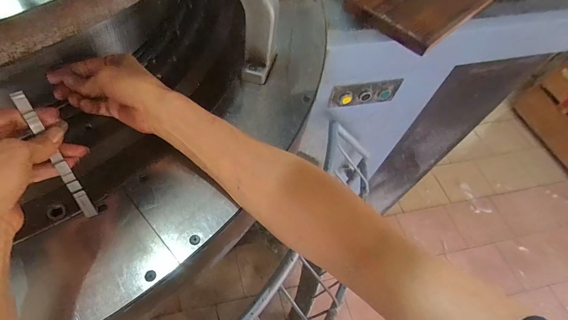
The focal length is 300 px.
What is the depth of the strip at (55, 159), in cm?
30.5
